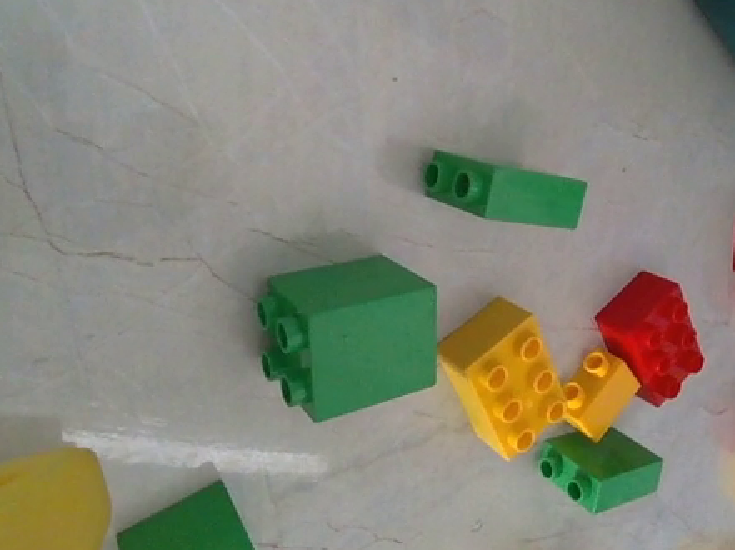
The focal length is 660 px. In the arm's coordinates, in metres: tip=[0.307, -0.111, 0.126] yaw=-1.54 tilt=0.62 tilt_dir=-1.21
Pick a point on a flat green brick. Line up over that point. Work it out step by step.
Flat green brick: at (504, 187)
Spot straight below the gripper: (208, 279)
Gap right in the picture ≈ 0.076 m
Gap up in the picture ≈ 0.022 m
Picture right, in the arm's axes = (cos(yaw), sin(yaw)) = (cos(-1.54), sin(-1.54)) = (0.031, -1.000)
Picture up, in the arm's axes = (-sin(yaw), cos(yaw)) = (1.000, 0.031)
Move = gap right × picture right + gap up × picture up = 0.076 × (0.031, -1.000) + 0.022 × (1.000, 0.031) = (0.024, -0.075) m
New position = tip + move = (0.307, -0.111) + (0.024, -0.075) = (0.331, -0.186) m
Length of the move = √(0.024² + (-0.075)²) = 0.079 m
Lined up already (within 0.02 m)? 0.079 ≥ 0.02, so no
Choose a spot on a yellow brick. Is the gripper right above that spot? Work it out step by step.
Yellow brick: at (507, 374)
Spot straight below the gripper: (208, 279)
Gap right in the picture ≈ 0.091 m
Gap up in the picture ≈ -0.046 m
Picture right, in the arm's axes = (cos(yaw), sin(yaw)) = (cos(-1.54), sin(-1.54)) = (0.031, -1.000)
Picture up, in the arm's axes = (-sin(yaw), cos(yaw)) = (1.000, 0.031)
Move = gap right × picture right + gap up × picture up = 0.091 × (0.031, -1.000) + (-0.046) × (1.000, 0.031) = (-0.043, -0.092) m
New position = tip + move = (0.307, -0.111) + (-0.043, -0.092) = (0.264, -0.203) m
Length of the move = √((-0.043)² + (-0.092)²) = 0.102 m
Lined up (within 0.02 m)? 0.102 ≥ 0.02, so no
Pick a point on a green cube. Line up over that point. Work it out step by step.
Green cube: at (350, 334)
Spot straight below the gripper: (208, 279)
Gap right in the picture ≈ 0.027 m
Gap up in the picture ≈ -0.012 m
Picture right, in the arm's axes = (cos(yaw), sin(yaw)) = (cos(-1.54), sin(-1.54)) = (0.031, -1.000)
Picture up, in the arm's axes = (-sin(yaw), cos(yaw)) = (1.000, 0.031)
Move = gap right × picture right + gap up × picture up = 0.027 × (0.031, -1.000) + (-0.012) × (1.000, 0.031) = (-0.011, -0.027) m
New position = tip + move = (0.307, -0.111) + (-0.011, -0.027) = (0.296, -0.138) m
Length of the move = √((-0.011)² + (-0.027)²) = 0.029 m
Lined up already (within 0.02 m)? 0.029 ≥ 0.02, so no
